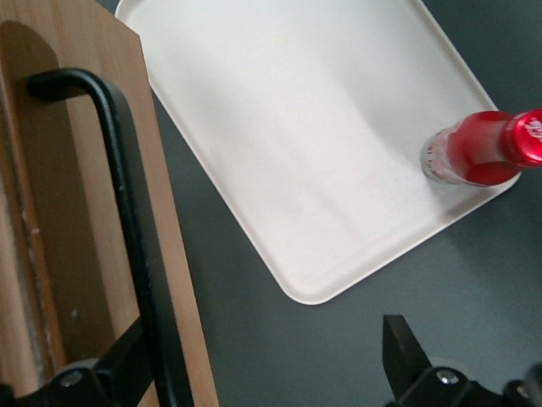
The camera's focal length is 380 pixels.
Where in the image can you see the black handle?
(129,212)

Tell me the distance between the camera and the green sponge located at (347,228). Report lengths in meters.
I'd need a view that shows the green sponge, and this one doesn't.

